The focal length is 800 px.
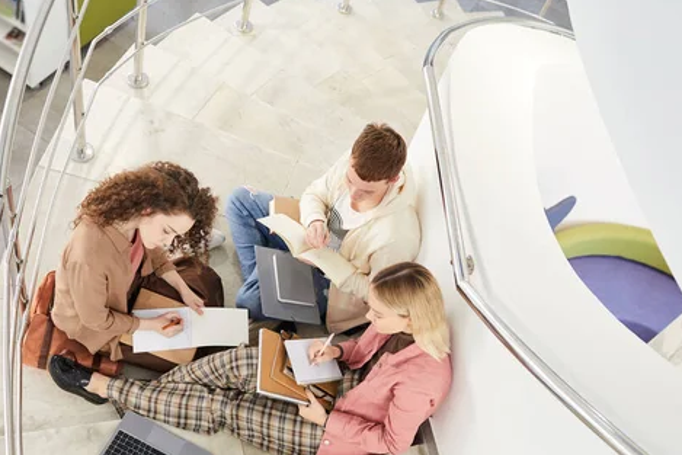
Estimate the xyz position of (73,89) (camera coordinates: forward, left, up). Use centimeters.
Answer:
(325, 108, 56)

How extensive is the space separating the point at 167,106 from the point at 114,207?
5.03 feet

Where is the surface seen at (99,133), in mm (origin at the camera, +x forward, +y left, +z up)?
(3786, 1138, 445)

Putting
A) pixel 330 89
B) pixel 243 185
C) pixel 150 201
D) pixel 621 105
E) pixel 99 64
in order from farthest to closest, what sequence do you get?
1. pixel 99 64
2. pixel 330 89
3. pixel 243 185
4. pixel 150 201
5. pixel 621 105

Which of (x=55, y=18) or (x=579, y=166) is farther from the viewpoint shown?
(x=55, y=18)

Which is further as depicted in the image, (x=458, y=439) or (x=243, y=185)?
(x=243, y=185)

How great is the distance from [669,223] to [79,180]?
2.60 meters

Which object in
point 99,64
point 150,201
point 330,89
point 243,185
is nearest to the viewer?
point 150,201

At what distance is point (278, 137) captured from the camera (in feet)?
13.9

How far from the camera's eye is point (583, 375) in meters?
2.25

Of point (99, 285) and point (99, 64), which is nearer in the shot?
point (99, 285)

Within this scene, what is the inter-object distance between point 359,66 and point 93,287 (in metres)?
2.68

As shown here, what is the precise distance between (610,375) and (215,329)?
1.54m

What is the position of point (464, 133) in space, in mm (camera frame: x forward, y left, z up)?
(2820, -431, 330)

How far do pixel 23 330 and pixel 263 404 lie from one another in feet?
2.91

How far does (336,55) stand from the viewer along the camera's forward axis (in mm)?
4960

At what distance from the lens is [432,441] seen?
3044 millimetres

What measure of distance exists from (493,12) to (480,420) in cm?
479

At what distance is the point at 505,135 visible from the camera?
2.92m

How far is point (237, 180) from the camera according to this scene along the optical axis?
3930 mm

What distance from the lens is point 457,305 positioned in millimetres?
2811

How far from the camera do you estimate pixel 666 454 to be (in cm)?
202

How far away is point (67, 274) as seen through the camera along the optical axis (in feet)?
8.98
